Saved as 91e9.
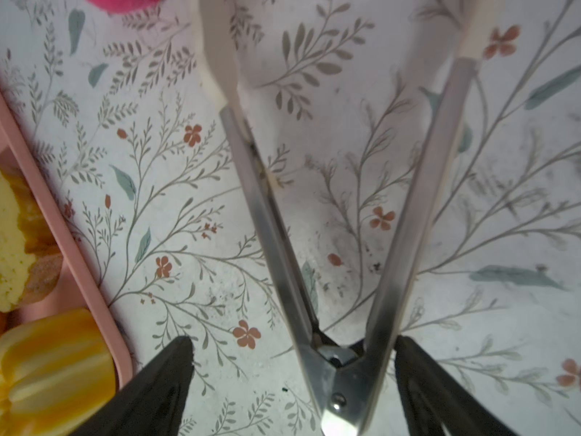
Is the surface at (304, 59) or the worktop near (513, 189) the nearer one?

worktop near (513, 189)

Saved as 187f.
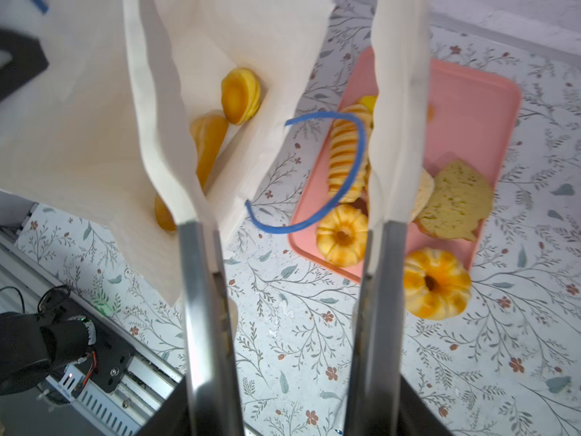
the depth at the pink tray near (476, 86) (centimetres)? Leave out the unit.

40

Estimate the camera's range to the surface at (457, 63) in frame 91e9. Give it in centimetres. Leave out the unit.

11

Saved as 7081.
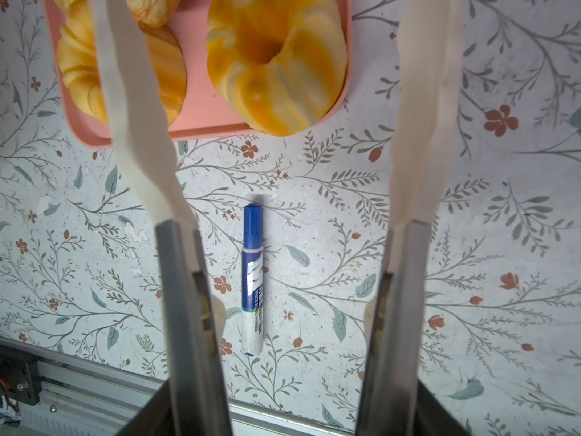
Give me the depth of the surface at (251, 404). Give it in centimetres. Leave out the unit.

26

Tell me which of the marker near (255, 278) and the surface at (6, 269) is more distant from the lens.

surface at (6, 269)

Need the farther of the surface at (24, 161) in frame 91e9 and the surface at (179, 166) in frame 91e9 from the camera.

surface at (24, 161) in frame 91e9

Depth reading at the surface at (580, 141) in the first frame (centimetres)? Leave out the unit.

10

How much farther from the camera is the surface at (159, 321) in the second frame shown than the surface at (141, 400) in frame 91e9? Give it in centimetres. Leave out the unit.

35

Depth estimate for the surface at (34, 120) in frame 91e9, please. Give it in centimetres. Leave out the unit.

21

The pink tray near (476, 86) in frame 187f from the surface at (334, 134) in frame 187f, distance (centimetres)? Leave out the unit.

26

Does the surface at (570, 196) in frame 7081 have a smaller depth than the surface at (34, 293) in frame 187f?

Yes.

